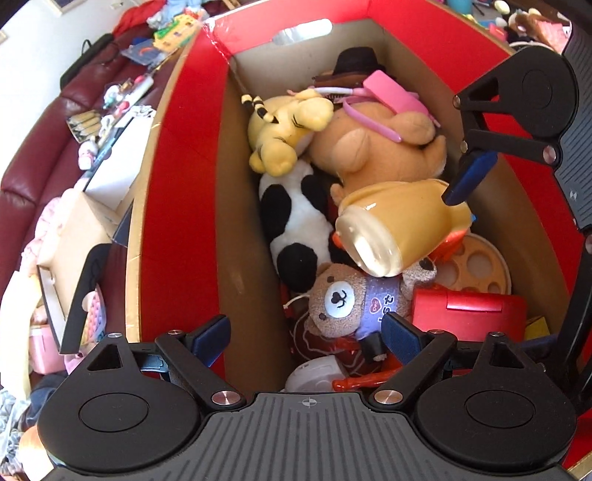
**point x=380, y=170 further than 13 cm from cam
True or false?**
true

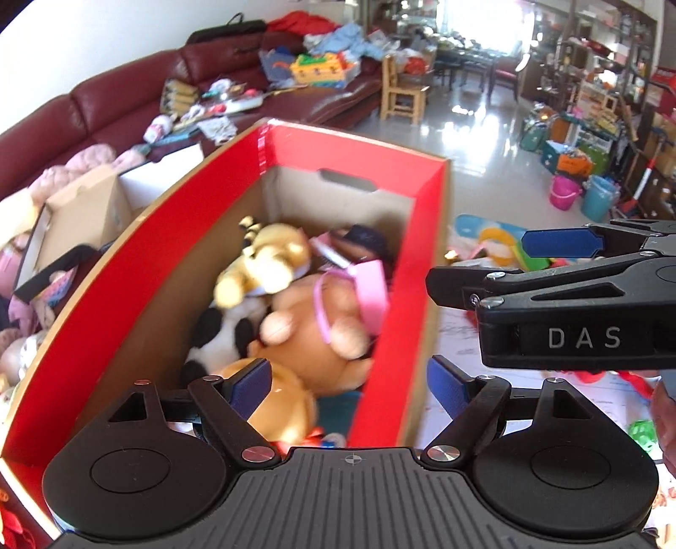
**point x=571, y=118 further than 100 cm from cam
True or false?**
true

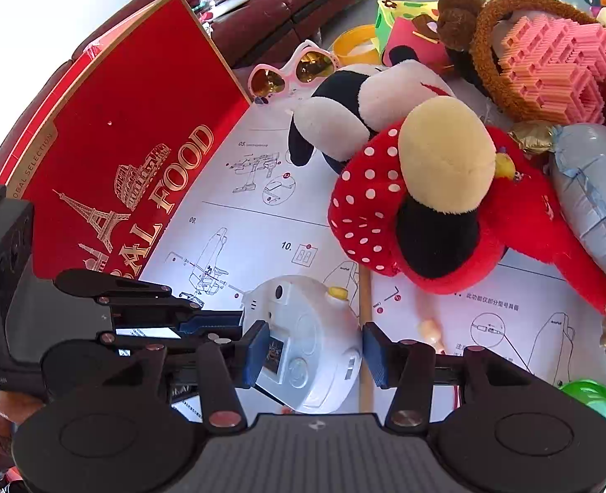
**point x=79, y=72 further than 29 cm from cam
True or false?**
true

